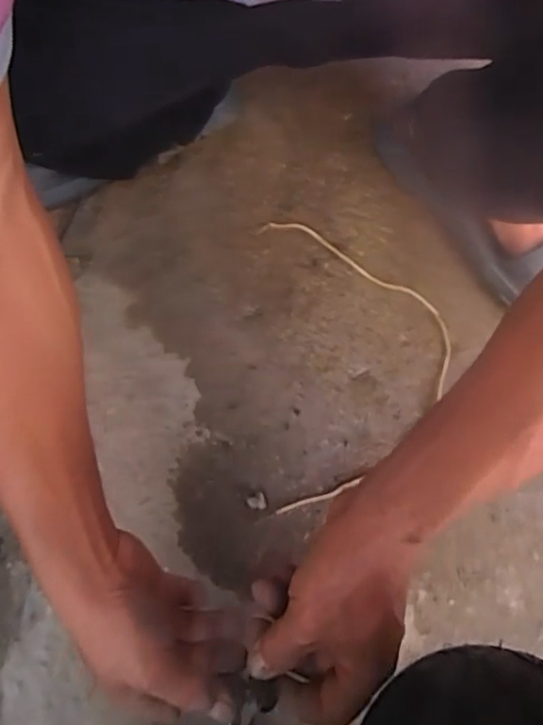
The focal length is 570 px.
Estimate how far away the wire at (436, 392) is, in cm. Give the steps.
Endpoints: (295, 223), (308, 507)
True size ≈ 26.9 cm
Size in pixels = √((308 − 295)² + (507 − 223)²) = 284 px
Depth = focal length × true size ÷ size in pixels = 570 × 26.9 ÷ 284 = 54.0 cm
